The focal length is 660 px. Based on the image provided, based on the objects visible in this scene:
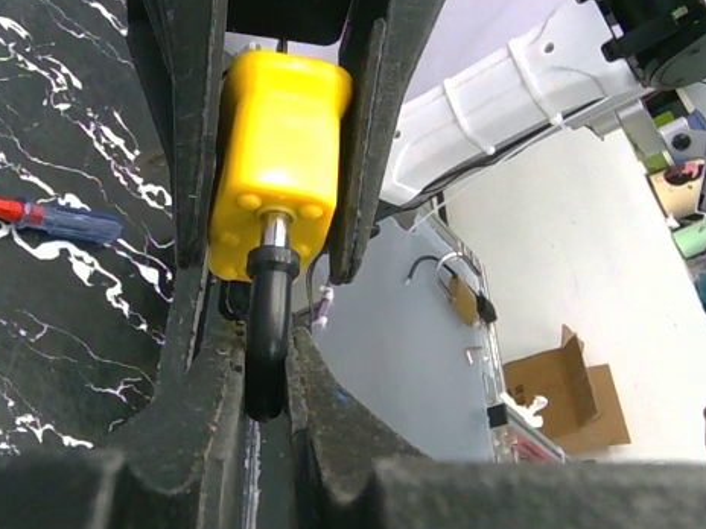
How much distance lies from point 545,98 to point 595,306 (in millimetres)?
2355

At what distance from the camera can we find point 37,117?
0.451m

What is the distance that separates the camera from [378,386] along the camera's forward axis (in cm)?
70.3

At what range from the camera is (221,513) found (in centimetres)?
6.3

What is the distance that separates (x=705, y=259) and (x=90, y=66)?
272.0cm

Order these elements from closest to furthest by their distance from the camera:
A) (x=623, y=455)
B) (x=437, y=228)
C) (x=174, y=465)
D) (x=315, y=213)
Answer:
1. (x=174, y=465)
2. (x=315, y=213)
3. (x=437, y=228)
4. (x=623, y=455)

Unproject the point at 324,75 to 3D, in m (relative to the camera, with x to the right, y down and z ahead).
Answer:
(-0.006, -0.041, 0.141)

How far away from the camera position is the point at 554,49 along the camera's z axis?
460 millimetres

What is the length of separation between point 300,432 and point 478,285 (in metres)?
1.024

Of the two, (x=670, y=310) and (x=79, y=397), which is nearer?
(x=79, y=397)

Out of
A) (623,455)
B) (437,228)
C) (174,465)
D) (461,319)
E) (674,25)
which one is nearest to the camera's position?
(174,465)

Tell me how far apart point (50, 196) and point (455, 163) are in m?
0.297

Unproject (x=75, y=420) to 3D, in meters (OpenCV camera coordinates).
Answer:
(-0.169, 0.095, 0.383)

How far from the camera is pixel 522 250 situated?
296.8cm

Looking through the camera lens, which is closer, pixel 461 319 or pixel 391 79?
pixel 391 79

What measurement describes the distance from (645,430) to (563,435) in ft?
1.042

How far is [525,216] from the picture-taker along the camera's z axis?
306.0cm

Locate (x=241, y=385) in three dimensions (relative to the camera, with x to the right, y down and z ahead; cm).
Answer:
(-1.8, 1.9, 10.3)

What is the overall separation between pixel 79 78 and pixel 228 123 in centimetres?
43.1

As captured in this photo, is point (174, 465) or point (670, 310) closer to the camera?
point (174, 465)

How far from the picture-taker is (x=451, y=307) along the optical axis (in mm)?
967

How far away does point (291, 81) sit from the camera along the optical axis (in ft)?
0.457

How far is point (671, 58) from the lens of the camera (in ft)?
1.392
